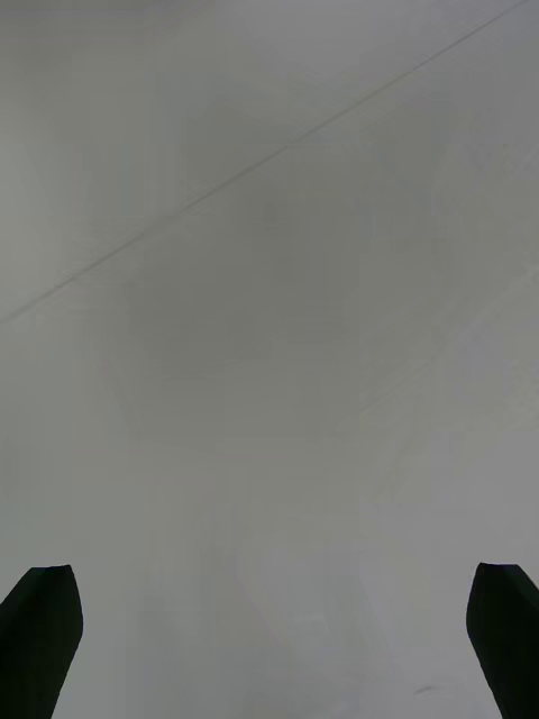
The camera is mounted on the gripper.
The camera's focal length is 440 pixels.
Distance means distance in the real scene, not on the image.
Q1. How far apart, point to point, are pixel [57, 601] and pixel [71, 172]? Round it.
A1. roughly 25 centimetres

Q2. Find the distance between pixel [330, 373] and pixel [112, 447]. Round it.
A2. roughly 14 centimetres

Q3. Give me the depth of pixel [319, 165]. Round it.
A3. roughly 23 centimetres

Q4. From the camera, how far is pixel [71, 172]? Round it.
A4. roughly 27 centimetres

Q5. What is the distance between pixel [157, 326] and pixel [319, 165], measured point to point? Round it.
A5. roughly 12 centimetres

